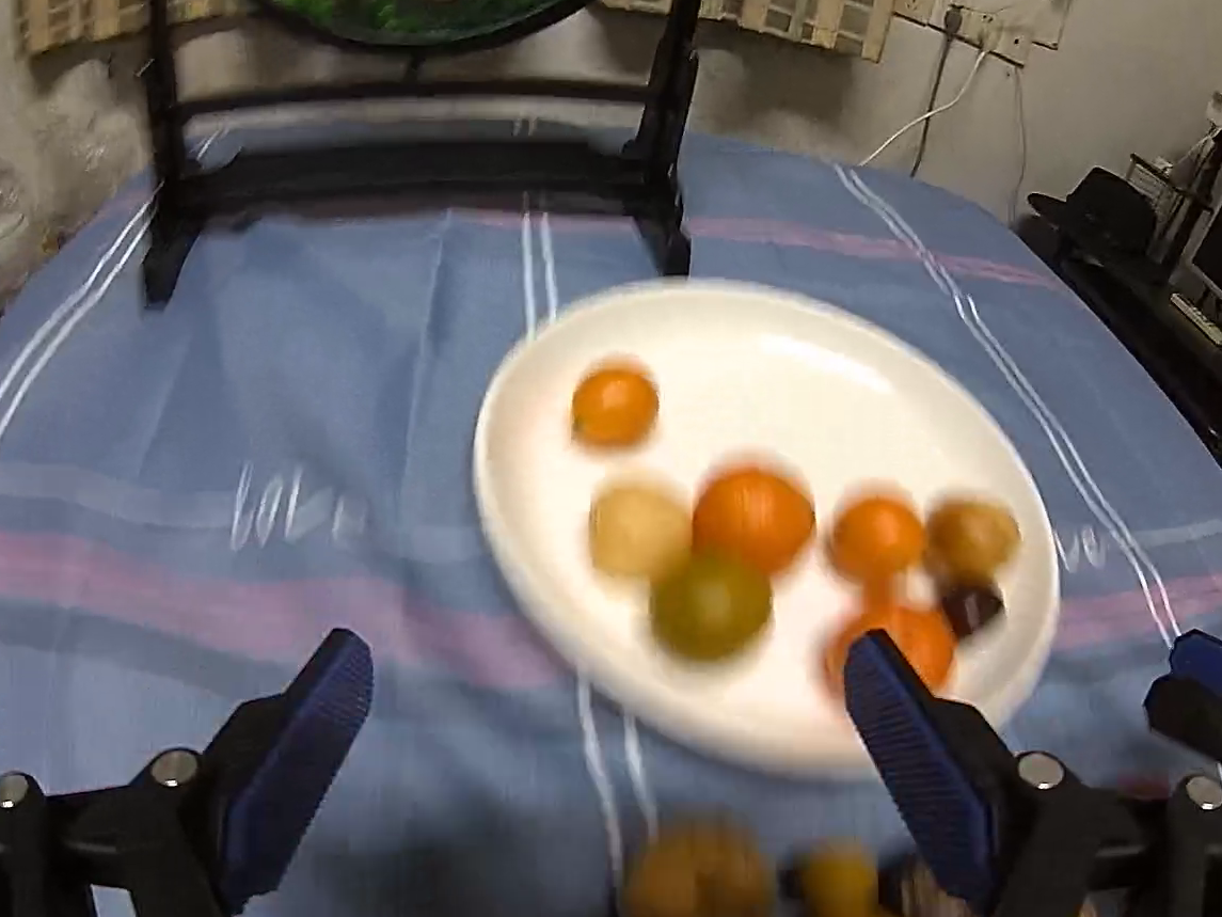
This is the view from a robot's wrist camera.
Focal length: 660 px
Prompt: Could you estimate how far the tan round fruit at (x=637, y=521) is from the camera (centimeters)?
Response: The tan round fruit at (x=637, y=521) sits about 21.8 cm away.

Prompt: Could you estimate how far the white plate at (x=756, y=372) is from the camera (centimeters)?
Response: The white plate at (x=756, y=372) sits about 32.9 cm away.

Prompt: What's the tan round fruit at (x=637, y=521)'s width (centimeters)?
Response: Probably around 3.5 cm.

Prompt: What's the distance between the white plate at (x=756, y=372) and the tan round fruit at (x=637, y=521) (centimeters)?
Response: Best guess: 14.5 cm.

